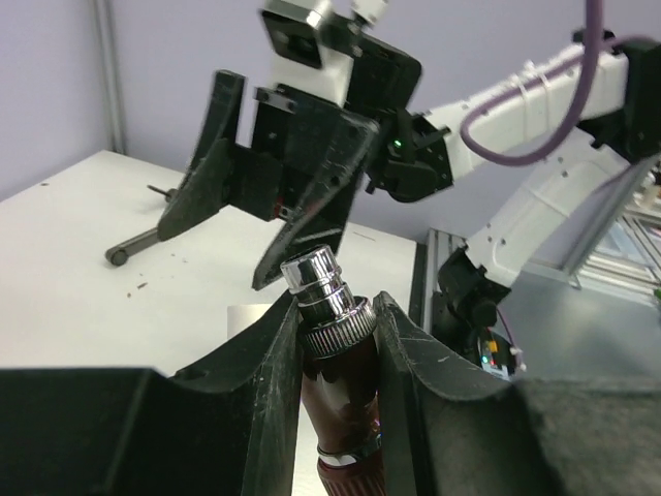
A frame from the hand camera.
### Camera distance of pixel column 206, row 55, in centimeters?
Depth: 76.9 centimetres.

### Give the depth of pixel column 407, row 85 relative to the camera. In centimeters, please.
About 33.3 centimetres from the camera.

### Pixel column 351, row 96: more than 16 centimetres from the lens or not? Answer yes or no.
yes

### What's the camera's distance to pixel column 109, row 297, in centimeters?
55.6 centimetres.

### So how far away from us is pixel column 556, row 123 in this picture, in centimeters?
Roughly 38.3 centimetres from the viewpoint.

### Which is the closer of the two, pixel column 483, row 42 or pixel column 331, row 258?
Pretty sure it's pixel column 331, row 258.

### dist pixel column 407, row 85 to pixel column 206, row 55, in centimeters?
I'd say 58.4 centimetres.

